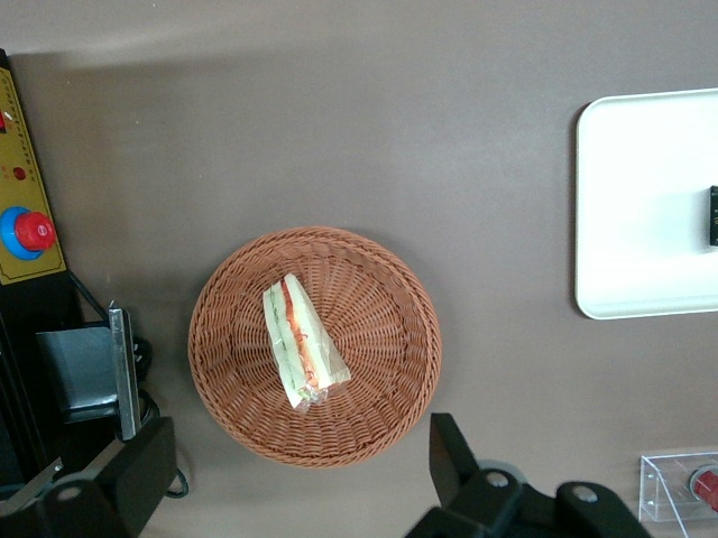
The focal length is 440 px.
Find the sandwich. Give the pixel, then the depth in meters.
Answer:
[304,342], 0.462 meters

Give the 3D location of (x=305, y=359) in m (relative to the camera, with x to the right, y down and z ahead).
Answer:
(-0.058, 0.087, 0.450)

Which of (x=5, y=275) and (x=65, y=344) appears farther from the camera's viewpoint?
(x=65, y=344)

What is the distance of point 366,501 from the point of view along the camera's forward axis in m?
0.599

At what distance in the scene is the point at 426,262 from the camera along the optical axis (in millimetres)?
539

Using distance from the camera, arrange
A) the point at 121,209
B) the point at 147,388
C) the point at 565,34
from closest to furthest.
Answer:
the point at 565,34 < the point at 121,209 < the point at 147,388

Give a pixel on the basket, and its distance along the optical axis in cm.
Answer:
(380, 337), 54.4 cm

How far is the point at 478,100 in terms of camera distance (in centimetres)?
50.5

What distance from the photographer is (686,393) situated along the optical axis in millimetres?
567

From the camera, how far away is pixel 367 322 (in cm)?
53.8

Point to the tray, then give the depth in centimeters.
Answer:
(641, 203), 52.4 centimeters

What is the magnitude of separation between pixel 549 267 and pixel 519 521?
1.602 ft

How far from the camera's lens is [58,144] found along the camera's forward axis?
517 millimetres

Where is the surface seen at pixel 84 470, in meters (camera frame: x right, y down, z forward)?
(-0.329, 0.232, 0.512)

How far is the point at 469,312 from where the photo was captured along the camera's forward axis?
1.806 feet

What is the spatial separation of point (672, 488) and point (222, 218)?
0.697 m

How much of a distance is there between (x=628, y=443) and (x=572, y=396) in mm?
105

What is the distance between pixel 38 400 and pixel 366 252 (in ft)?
1.287

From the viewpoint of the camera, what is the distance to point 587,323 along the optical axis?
552mm

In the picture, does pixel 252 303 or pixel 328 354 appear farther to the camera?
pixel 252 303
